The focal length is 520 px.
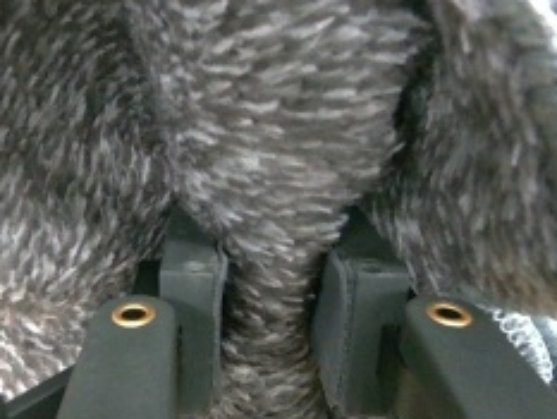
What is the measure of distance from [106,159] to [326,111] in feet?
0.127

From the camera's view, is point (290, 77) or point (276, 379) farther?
point (276, 379)

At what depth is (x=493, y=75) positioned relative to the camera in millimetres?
73

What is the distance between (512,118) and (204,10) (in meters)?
0.044

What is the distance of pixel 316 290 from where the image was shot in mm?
92

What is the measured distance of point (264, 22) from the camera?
69 millimetres

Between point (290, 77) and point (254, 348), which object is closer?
point (290, 77)

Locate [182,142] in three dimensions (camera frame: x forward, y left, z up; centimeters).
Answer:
(8.2, 1.6, 1.1)

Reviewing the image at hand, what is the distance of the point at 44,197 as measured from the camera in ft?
0.269

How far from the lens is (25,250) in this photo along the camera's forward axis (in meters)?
0.081

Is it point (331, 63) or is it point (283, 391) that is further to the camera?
point (283, 391)

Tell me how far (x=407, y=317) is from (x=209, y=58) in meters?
0.045

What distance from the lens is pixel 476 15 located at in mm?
70

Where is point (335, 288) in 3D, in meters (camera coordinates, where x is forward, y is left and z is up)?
(0.083, -0.009, -0.012)

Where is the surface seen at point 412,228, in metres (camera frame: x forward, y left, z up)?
(0.096, -0.023, -0.003)

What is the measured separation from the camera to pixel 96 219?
88mm

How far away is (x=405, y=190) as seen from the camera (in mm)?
94

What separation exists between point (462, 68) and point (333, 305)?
0.040 meters

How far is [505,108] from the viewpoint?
0.074m

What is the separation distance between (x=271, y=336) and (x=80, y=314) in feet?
0.116
